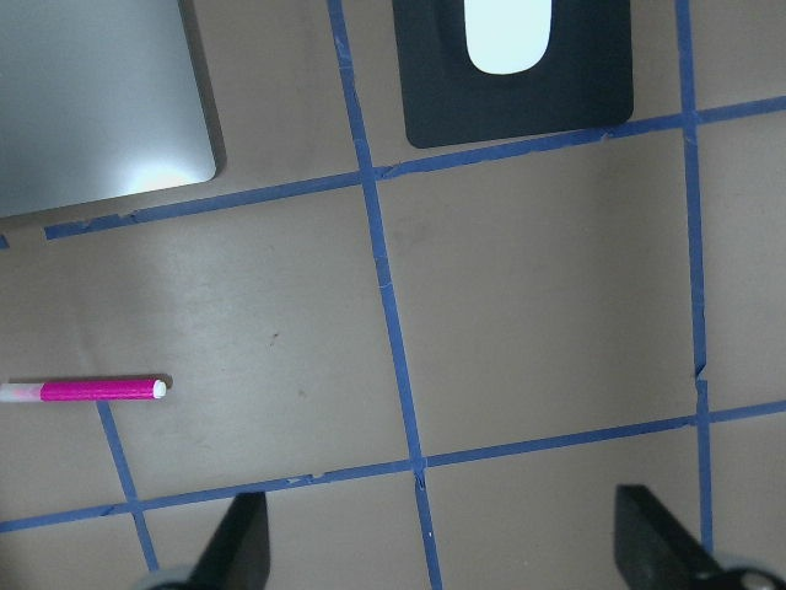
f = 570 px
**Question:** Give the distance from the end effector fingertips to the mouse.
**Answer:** 32.9 cm

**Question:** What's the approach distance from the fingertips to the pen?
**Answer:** 28.8 cm

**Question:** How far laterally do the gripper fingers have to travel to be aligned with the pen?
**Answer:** 25.8 cm left

